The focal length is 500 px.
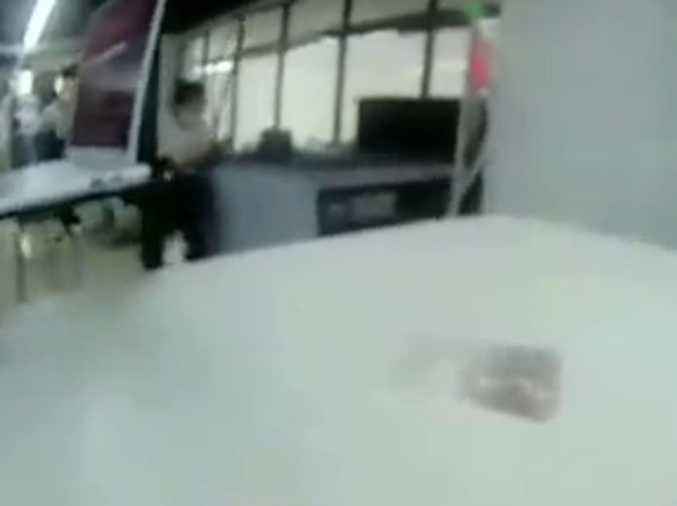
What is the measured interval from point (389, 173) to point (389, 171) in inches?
0.47

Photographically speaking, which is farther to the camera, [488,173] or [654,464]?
[488,173]

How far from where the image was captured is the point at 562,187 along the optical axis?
8.261ft

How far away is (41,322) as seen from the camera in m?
0.459

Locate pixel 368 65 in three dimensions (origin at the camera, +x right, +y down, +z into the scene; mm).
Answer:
(188, -1596, 4075)

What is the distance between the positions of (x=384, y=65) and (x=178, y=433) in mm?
4043

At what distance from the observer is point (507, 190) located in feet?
8.907

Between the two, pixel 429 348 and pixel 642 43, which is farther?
pixel 642 43

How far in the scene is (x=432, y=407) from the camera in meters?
0.318

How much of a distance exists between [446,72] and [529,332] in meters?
3.492

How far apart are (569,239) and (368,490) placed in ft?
2.531

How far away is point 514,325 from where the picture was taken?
0.460 meters

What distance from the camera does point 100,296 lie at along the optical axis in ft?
1.749

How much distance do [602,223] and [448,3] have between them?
2.141 m

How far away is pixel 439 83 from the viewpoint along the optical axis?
3620 millimetres

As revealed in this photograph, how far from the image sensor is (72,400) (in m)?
0.320

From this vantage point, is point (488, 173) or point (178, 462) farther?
point (488, 173)

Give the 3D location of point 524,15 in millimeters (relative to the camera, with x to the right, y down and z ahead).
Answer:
(965, -1376, 2481)

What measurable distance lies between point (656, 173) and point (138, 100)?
2.477m

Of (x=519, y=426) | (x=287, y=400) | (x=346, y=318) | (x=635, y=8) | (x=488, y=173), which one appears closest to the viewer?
(x=519, y=426)

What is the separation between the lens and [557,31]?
7.819ft

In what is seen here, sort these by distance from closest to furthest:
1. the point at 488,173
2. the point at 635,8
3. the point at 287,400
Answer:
the point at 287,400, the point at 635,8, the point at 488,173

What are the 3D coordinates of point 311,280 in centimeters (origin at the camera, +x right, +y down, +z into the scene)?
(-3.2, 3.2, 59.5)
